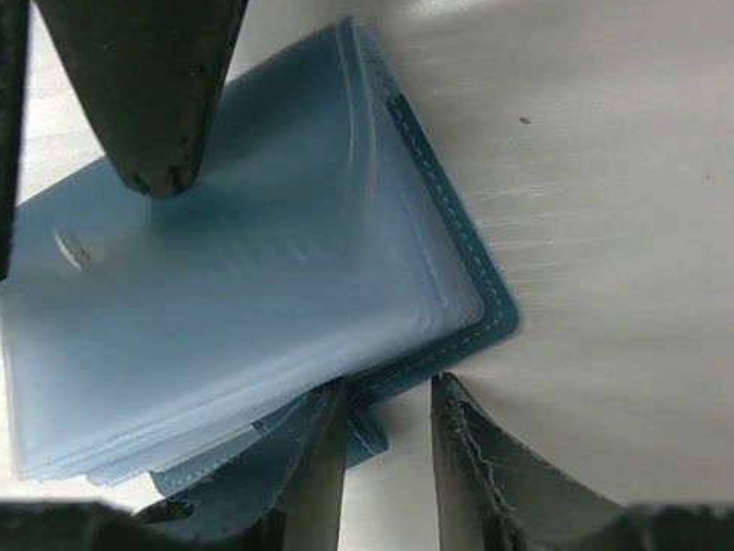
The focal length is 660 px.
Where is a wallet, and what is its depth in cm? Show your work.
Pixel: (193, 304)
Edges: (10, 422), (448, 187)
Span in the image = √((448 - 10)² + (422 - 187)²) = 497 px
Actual span ≈ 11.0 cm
Depth = focal length · actual span / span in the image = 660 · 11.0 / 497 = 14.6 cm
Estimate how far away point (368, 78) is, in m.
0.132
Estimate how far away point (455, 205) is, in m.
0.146
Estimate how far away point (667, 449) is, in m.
0.145
